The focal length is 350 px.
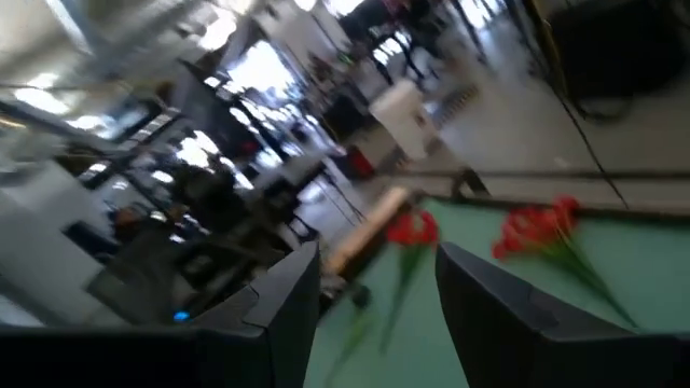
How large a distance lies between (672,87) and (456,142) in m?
1.41

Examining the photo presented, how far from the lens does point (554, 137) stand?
220.0 cm

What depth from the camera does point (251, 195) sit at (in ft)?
1.59

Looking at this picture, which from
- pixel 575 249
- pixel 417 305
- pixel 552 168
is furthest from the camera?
pixel 552 168

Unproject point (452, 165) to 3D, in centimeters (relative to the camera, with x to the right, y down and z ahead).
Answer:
(81.7, -23.7, 277.1)

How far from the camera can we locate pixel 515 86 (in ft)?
10.21

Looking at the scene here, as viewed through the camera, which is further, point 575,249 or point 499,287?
point 575,249

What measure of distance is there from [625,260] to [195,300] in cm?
114.3

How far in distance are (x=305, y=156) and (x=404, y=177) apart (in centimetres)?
177.4

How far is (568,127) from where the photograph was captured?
2186 mm

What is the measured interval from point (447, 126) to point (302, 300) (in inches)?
137.92

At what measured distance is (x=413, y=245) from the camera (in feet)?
2.41

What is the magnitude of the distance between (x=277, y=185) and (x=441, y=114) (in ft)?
11.38

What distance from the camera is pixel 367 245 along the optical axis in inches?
34.16

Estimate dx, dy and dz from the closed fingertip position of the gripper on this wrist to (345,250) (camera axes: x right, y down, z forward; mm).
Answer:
(-18, 124, 808)

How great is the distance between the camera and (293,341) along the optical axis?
73mm

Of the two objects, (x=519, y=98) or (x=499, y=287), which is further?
(x=519, y=98)

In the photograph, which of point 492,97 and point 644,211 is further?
point 492,97

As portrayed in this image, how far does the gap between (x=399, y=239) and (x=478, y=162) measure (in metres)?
1.99

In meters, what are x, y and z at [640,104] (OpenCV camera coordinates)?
(1.598, -0.501, 1.907)

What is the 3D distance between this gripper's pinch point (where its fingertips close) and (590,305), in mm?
450

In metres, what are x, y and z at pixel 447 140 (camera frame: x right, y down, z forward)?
(0.885, -0.489, 3.131)

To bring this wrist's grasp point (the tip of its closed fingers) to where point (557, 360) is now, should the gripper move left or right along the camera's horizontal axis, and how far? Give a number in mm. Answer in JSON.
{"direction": "right", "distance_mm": 22}

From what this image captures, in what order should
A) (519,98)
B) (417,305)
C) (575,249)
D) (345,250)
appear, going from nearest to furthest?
(575,249) < (417,305) < (345,250) < (519,98)

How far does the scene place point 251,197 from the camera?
1.587 ft

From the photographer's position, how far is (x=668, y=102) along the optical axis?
178.8cm

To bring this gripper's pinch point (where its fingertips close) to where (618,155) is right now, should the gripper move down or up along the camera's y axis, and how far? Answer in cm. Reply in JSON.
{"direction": "up", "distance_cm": 21.7}
